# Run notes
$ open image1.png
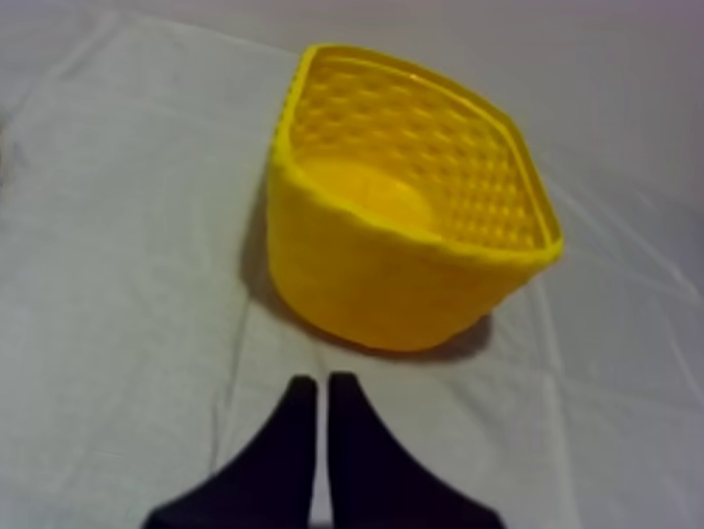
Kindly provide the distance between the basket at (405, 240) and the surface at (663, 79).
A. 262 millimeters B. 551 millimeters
B.
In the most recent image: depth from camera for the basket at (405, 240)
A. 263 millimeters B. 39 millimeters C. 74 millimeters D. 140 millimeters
A.
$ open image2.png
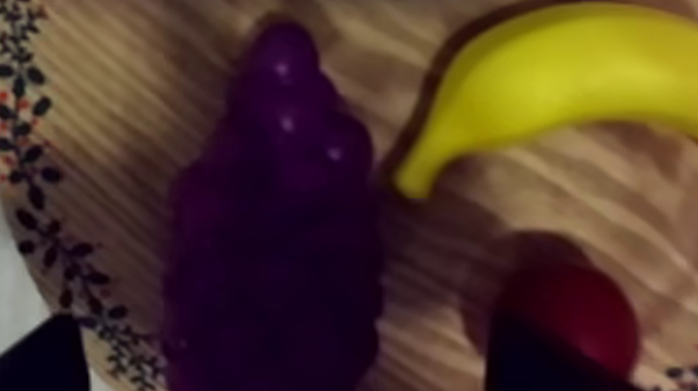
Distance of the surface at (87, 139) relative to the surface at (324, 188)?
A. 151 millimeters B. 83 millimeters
B.
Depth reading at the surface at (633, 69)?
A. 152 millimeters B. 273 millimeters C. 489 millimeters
A.
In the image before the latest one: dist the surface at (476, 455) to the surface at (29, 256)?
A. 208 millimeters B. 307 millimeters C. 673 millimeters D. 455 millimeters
B.
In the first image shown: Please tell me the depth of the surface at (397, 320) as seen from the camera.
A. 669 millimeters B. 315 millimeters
B.
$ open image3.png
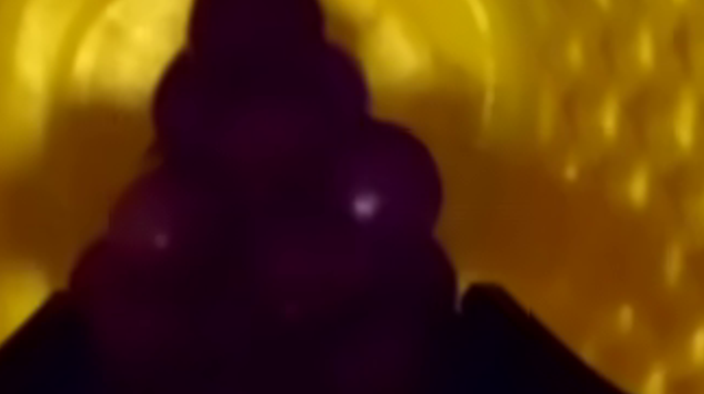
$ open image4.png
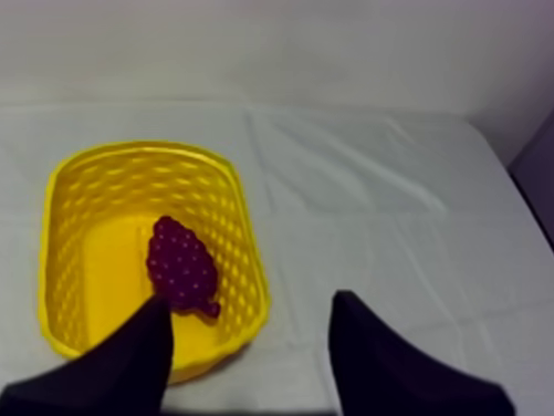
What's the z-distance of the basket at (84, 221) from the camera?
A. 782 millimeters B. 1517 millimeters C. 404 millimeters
C.
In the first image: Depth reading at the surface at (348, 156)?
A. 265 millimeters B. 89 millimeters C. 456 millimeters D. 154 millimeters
C.
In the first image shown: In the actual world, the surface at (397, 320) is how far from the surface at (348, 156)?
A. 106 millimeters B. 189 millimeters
B.
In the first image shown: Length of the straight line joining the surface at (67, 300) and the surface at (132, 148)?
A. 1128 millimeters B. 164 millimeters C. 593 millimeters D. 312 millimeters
B.
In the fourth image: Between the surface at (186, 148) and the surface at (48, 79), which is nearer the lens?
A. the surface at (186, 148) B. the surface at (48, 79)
A.
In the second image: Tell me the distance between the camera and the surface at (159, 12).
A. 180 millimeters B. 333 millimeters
A.
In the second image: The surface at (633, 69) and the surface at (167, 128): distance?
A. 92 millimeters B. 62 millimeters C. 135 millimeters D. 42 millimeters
C.
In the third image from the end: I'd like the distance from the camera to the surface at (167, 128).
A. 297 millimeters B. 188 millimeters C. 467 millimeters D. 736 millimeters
B.
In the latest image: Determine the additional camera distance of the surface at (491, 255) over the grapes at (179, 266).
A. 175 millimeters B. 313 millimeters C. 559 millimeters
A.
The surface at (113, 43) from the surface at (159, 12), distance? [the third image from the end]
17 millimeters
